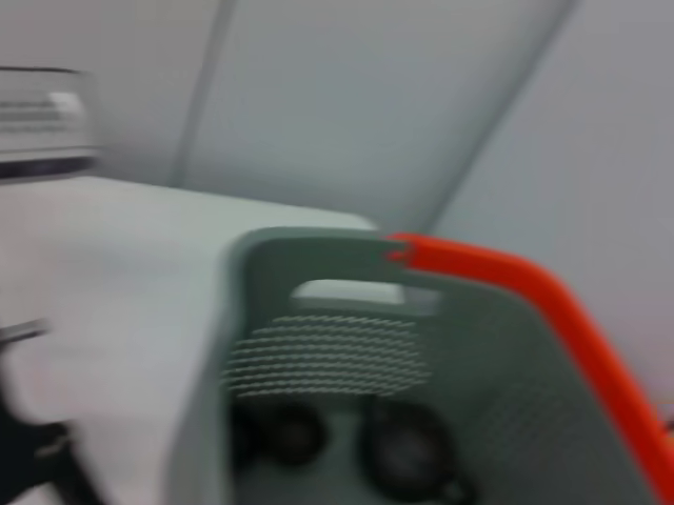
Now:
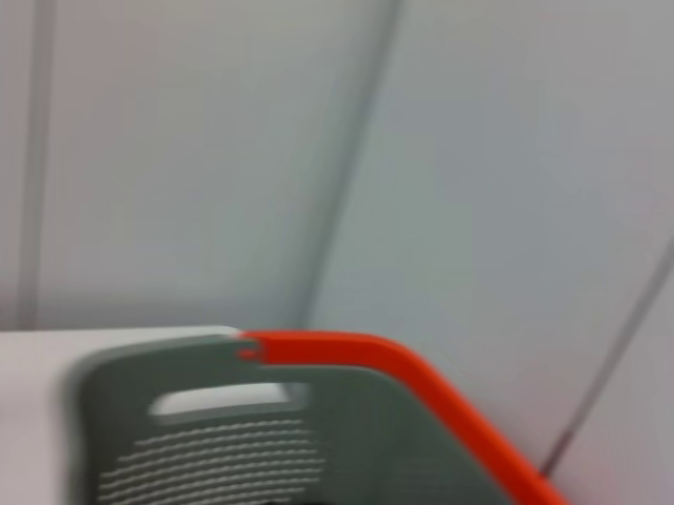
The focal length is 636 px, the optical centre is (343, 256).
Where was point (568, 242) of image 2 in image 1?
out of view
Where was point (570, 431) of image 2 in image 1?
out of view
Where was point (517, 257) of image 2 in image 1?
out of view
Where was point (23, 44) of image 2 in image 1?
out of view
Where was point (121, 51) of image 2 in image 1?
out of view
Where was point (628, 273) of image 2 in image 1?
out of view
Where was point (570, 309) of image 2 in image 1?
out of view
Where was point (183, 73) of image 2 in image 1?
out of view
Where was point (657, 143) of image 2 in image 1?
out of view
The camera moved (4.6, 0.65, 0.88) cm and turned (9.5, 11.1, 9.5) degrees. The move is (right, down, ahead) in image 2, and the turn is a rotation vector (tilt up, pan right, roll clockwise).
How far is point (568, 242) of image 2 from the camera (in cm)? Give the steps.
Same point in image 1: out of view, so can't triangulate
Depth ≈ 49.7 cm
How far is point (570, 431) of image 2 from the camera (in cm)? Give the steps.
Same point in image 1: out of view, so can't triangulate
Depth ≈ 49.0 cm
